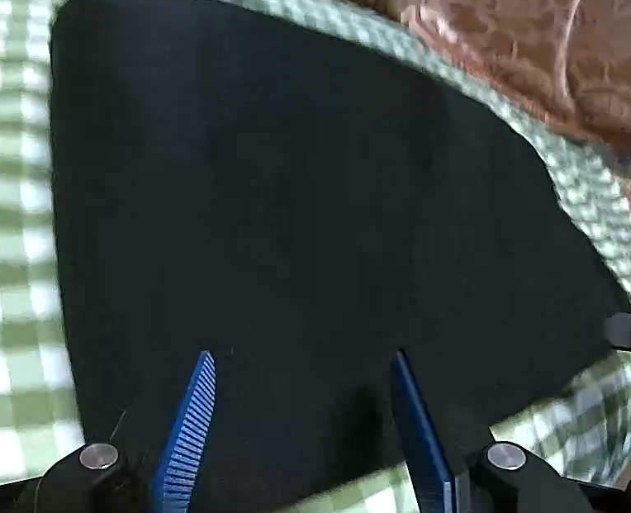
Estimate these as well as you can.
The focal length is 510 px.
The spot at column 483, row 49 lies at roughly 65.5 cm from the camera.
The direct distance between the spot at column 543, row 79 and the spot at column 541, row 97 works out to 3.3 cm.
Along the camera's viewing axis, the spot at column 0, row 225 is 18.3 cm out.
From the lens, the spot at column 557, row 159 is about 65.3 cm away.
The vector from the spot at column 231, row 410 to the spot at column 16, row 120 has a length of 17.9 cm.
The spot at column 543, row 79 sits 66.5 cm from the camera.
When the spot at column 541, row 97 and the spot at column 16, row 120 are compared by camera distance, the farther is the spot at column 541, row 97.
